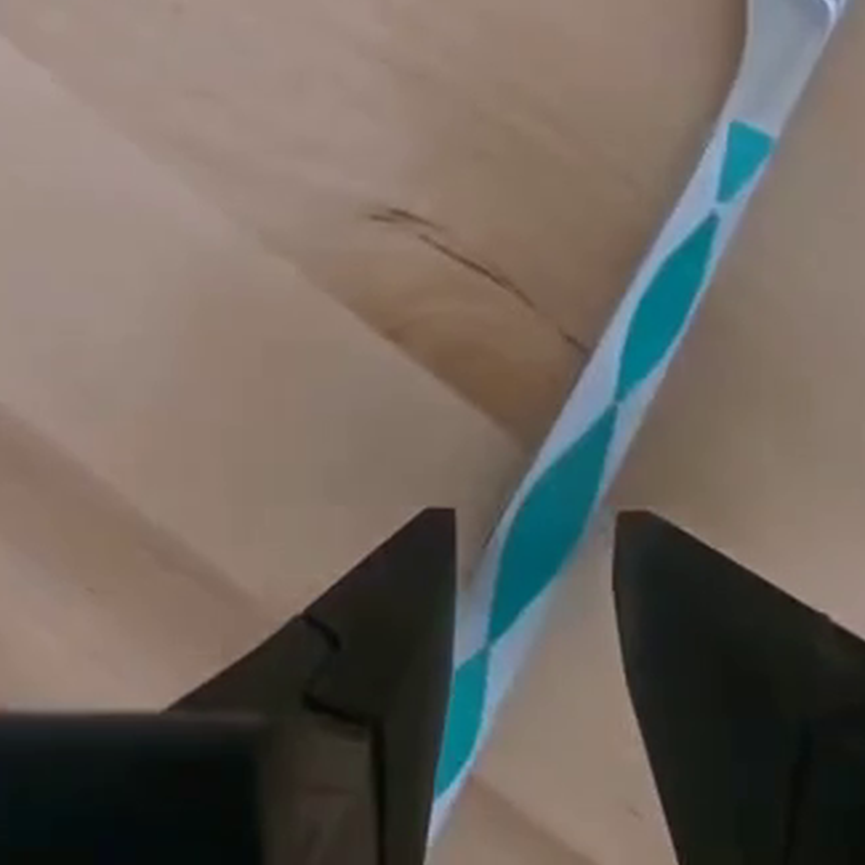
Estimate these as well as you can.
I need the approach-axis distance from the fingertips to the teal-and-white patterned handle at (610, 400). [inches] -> 0.3in.
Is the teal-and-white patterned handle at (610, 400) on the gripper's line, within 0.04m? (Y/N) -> Y.
